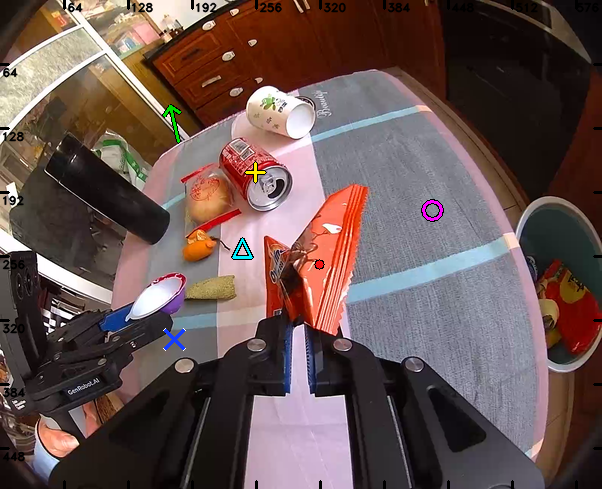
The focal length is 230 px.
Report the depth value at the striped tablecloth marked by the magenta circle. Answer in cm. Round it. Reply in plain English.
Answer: Close to 19 centimeters.
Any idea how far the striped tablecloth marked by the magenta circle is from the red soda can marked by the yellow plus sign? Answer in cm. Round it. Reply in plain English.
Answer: 17 centimeters
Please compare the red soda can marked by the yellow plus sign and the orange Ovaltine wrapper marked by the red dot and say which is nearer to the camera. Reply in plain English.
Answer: Pretty sure it's the orange Ovaltine wrapper.
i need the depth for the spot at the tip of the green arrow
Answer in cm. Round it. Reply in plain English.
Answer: It's about 100 centimeters away.
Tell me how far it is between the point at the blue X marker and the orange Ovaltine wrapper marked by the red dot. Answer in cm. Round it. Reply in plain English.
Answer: Roughly 24 centimeters in a straight line.
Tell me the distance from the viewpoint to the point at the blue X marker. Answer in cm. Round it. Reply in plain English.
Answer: The depth is 24 centimeters.
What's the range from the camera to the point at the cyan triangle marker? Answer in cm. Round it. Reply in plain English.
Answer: Estimated at 25 centimeters.
